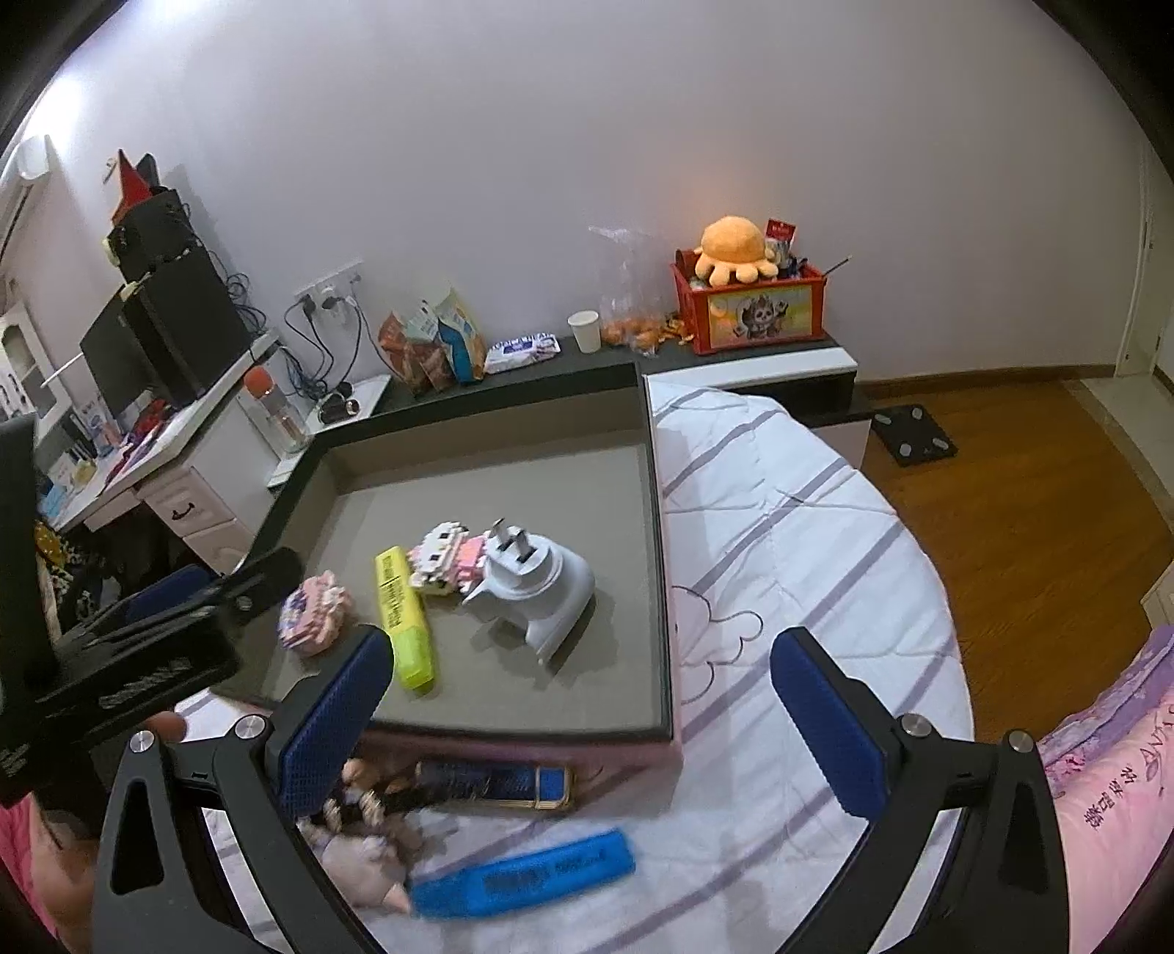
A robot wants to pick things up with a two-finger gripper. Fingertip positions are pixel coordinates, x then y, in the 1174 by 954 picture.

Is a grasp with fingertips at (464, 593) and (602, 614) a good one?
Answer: No

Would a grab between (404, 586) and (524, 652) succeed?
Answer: No

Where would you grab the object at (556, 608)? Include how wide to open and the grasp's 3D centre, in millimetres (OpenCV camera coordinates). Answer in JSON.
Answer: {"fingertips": [[477, 551], [611, 616]], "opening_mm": 88, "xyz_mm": [-21, 40, 225]}

